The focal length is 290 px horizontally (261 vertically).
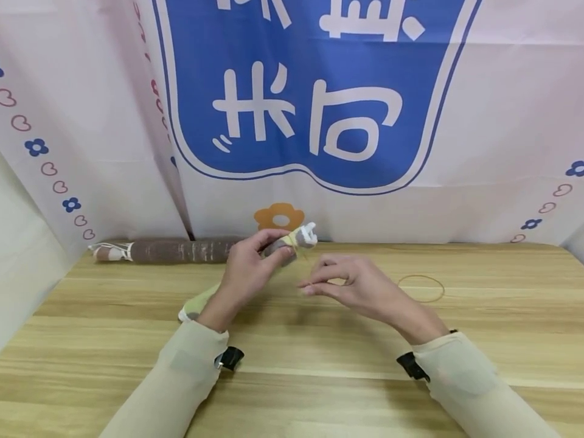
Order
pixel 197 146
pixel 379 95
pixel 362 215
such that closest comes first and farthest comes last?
pixel 379 95 → pixel 197 146 → pixel 362 215

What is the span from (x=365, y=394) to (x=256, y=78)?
1.642ft

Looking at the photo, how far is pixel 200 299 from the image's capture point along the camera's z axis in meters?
0.464

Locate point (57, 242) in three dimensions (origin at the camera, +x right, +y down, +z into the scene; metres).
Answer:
(-0.446, 0.051, 0.526)

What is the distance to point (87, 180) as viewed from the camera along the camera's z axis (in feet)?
1.765

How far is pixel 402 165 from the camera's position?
0.469m

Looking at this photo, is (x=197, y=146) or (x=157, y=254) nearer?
(x=197, y=146)

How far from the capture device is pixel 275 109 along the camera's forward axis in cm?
44.6

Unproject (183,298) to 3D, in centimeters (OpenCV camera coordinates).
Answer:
(-19.8, 16.1, 52.2)

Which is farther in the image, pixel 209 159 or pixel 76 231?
pixel 76 231

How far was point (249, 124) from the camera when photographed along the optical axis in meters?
0.443

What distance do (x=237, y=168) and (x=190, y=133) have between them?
0.098 meters

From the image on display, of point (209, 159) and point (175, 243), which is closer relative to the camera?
point (209, 159)

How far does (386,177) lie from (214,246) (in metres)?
0.347

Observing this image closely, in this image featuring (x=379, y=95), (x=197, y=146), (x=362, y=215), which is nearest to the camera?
(x=379, y=95)

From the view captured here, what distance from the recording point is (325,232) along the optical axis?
0.626m

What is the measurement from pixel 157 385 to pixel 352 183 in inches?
16.19

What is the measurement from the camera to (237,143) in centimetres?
46.0

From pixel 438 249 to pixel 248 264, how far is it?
434 mm

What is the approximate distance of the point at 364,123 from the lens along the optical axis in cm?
41.5

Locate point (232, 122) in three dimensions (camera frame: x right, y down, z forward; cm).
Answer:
(-8.9, -16.2, 43.6)

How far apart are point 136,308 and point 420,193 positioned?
0.540 m

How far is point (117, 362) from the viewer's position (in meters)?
0.422
